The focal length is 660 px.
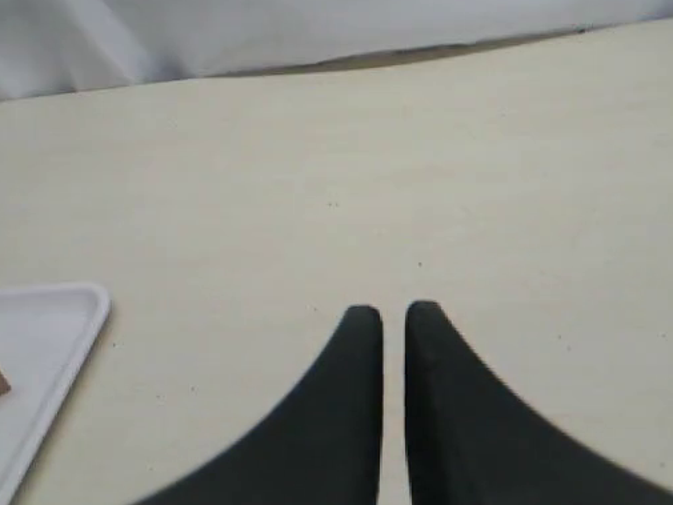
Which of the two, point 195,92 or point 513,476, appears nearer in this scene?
point 513,476

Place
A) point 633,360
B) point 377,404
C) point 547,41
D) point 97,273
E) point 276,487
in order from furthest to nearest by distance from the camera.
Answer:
point 547,41 > point 97,273 > point 633,360 > point 377,404 > point 276,487

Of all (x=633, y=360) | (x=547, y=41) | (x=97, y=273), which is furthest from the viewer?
(x=547, y=41)

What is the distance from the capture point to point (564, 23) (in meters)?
0.683

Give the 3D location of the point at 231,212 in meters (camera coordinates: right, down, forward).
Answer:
(-0.081, -0.031, 0.508)

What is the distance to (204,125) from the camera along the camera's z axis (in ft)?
2.120

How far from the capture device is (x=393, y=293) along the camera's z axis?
407mm

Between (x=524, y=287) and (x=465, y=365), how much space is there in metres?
0.315

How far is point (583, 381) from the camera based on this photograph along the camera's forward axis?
33.3cm

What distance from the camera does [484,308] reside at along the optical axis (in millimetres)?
385

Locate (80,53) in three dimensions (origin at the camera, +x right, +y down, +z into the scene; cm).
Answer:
(-29.5, -23.0, 76.2)

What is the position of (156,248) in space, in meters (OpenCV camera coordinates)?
(-0.130, -0.003, 0.485)

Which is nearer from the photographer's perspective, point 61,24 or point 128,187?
point 128,187

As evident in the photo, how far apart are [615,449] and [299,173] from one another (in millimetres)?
326

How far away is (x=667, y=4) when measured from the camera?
0.665 meters

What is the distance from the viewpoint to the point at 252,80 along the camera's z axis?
2.389 feet

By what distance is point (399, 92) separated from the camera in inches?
25.29

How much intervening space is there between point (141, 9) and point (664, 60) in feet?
1.783

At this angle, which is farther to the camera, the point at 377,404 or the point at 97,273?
the point at 97,273

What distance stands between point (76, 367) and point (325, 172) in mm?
239

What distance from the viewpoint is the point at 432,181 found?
0.502 metres

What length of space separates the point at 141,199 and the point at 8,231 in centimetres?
10.3

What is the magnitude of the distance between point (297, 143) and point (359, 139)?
2.20 inches
